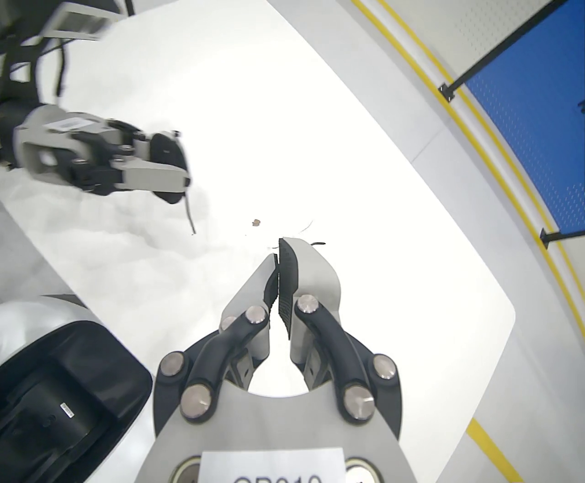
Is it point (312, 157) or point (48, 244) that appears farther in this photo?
point (312, 157)

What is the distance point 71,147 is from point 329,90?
44.7 centimetres

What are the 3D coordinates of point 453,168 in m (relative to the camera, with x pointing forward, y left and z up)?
(1.277, -1.036, 0.448)

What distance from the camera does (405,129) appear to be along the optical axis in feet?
3.966

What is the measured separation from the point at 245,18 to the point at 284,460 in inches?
24.17

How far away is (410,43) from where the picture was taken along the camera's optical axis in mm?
1264

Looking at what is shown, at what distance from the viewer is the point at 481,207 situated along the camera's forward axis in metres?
1.304

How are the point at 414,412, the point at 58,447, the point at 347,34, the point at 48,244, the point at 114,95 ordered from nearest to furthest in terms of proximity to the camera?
1. the point at 48,244
2. the point at 114,95
3. the point at 414,412
4. the point at 58,447
5. the point at 347,34

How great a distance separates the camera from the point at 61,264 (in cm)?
26.8

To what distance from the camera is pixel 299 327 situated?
84 millimetres

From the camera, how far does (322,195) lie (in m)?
0.397

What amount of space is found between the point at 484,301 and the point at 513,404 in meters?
1.491

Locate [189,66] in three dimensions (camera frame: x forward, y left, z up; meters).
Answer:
(0.360, 0.159, 0.300)

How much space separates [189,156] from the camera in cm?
33.9

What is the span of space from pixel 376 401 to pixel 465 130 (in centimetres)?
187.7

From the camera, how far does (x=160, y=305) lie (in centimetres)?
29.3

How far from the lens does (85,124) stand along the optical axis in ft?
0.565

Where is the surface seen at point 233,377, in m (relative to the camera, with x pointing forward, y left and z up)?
(0.073, 0.016, -0.044)

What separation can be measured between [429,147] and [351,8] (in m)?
1.026

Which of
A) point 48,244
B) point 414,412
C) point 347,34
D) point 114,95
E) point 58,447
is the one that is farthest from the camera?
point 347,34

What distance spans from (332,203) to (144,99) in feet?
1.136

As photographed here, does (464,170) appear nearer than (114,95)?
No

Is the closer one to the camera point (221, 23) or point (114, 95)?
point (114, 95)
